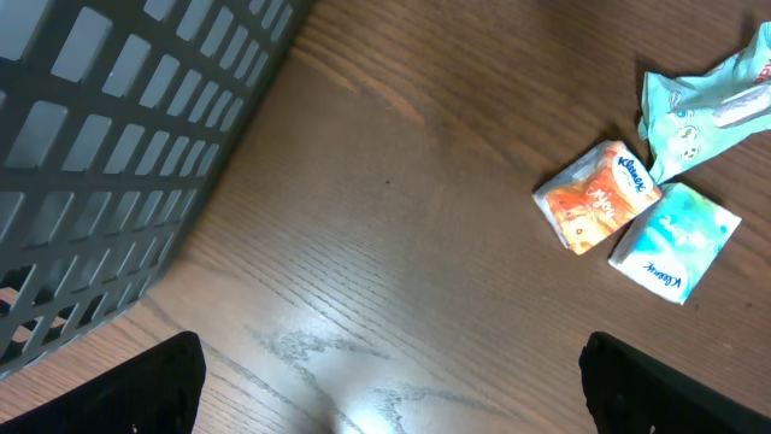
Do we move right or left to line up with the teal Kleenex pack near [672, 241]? right
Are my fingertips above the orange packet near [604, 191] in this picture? no
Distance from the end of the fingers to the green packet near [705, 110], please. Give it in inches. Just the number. 11.5
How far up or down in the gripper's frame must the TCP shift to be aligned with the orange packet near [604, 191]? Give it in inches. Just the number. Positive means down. 1.2
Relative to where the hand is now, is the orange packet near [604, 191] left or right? right
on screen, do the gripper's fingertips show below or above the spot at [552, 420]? above
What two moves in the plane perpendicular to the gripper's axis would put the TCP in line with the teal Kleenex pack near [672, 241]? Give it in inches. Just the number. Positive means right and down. [7.9, 2.5]
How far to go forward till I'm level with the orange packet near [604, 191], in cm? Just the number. 18.2
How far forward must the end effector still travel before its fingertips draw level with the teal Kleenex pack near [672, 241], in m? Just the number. 0.167
